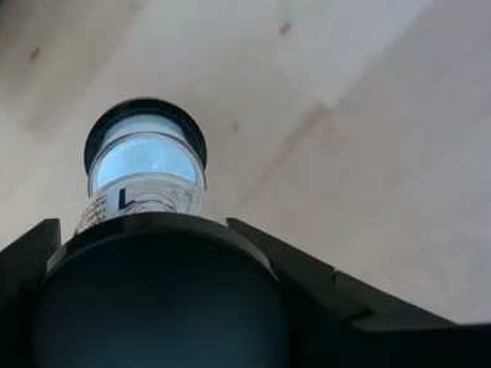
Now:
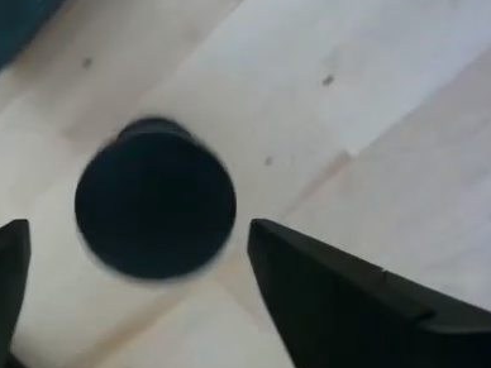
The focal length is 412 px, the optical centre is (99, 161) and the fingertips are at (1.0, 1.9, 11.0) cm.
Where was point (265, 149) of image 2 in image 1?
[232, 115]
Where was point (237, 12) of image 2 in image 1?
out of view
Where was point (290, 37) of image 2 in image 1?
out of view
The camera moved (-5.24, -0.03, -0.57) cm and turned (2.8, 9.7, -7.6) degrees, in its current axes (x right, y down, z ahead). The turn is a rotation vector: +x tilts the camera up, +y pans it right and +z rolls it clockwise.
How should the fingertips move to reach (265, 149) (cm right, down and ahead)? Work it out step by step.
Same point in image 1: (232, 115)
Lens distortion: small
Corrected for the turn = (232, 115) rotated by (-2.8, -9.7, 7.6) degrees = (162, 149)
Shift in x = 162 - 265 = -103 px
Pixels from centre = 162 - 99 = 63 px
Depth = (focal length × move right - pixels from centre × move ahead) / shift = (412 × (-5.24) - 63 × (-0.57)) / (-103) = (-2158.88 - (-35.91)) / (-103) = -2122.97 / (-103) = 20.6 cm
Right of the camera = (x - centre x) × depth / focal length = (265 - 99) × 20.6 / 412 = 8.3 cm
Down from the camera = (y - centre y) × depth / focal length = (149 - 161) × 20.6 / 412 = -0.6 cm
Offset = (right, down, depth) - fingertips = (8.3, -0.6, 20.6) - (1.0, 1.9, 11.0) = (7.3, -2.5, 9.6) cm
Between the fingers? no
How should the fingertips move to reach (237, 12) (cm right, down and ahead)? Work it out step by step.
Same point in image 1: out of view, so can't triangulate
Estimated depth ≈ 19.0 cm
Right of the camera = (x - centre x) × depth / focal length = (237 - 99) × 19.0 / 412 = 6.4 cm
Down from the camera = (y - centre y) × depth / focal length = (12 - 161) × 19.0 / 412 = -6.9 cm
Offset = (right, down, depth) - fingertips = (6.4, -6.9, 19.0) - (1.0, 1.9, 11.0) = (5.4, -8.8, 8.0) cm
Between the fingers? no
